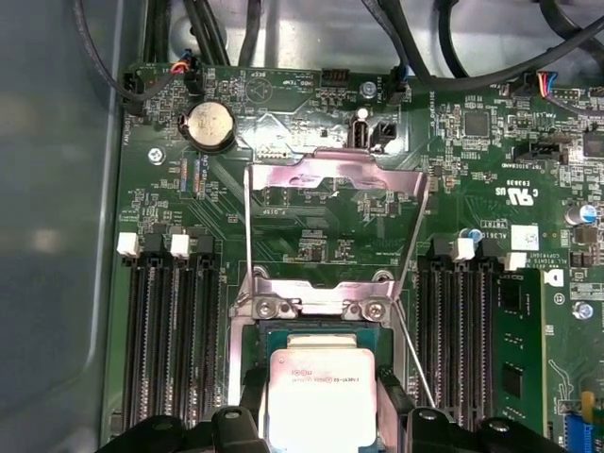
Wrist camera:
- need width of the coin battery at pixel (209,125)
Reply in plain English.
- Roughly 2.2 cm.
- Tell me the distance between the camera and the coin battery at pixel (209,125). Reply in plain English.
- Looks like 16.3 cm.
